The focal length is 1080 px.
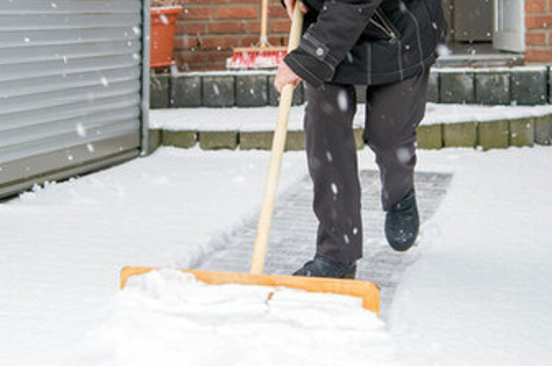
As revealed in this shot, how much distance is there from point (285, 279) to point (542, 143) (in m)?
3.58

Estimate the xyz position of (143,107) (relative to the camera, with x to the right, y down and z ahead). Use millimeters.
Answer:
(-665, -380, 5408)

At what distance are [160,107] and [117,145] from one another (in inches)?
49.7

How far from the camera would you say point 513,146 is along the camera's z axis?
18.1 ft

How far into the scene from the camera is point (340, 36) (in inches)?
105

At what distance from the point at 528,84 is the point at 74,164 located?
259 centimetres

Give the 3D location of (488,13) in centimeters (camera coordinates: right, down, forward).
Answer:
(196, -156, 995)

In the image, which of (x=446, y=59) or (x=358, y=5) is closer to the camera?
(x=358, y=5)

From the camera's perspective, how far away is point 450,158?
5240 millimetres

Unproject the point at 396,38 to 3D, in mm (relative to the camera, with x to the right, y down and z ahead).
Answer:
(328, -392, 2929)

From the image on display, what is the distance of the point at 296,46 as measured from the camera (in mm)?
2916

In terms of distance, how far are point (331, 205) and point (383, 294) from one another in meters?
0.28

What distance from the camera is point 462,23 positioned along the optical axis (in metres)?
9.99

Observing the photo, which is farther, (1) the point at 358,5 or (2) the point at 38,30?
(2) the point at 38,30

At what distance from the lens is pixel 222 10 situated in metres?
6.66

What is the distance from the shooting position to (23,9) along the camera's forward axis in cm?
426

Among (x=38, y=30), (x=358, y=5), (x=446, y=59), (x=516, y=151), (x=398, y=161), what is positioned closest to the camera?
(x=358, y=5)

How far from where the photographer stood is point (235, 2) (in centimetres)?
664

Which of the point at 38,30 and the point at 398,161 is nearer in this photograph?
the point at 398,161

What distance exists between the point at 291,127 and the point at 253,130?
218mm

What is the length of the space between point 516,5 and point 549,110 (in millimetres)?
970

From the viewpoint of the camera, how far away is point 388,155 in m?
3.16

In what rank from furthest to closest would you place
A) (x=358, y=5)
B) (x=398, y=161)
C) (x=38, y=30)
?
(x=38, y=30), (x=398, y=161), (x=358, y=5)
